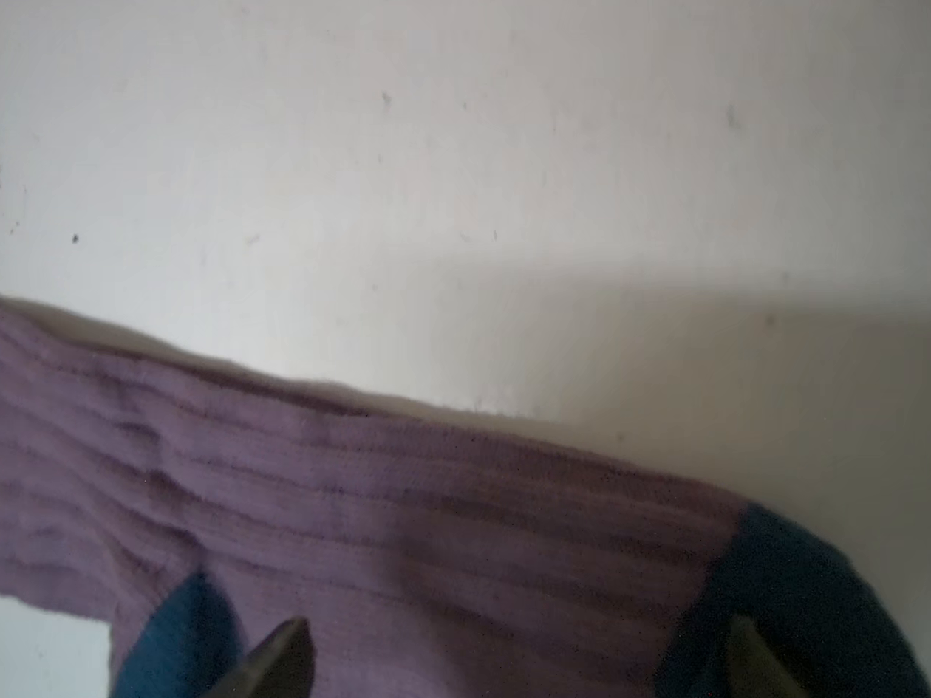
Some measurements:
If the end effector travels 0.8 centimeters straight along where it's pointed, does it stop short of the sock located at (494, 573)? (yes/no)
yes
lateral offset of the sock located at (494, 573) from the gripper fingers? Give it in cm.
left by 0.3 centimeters
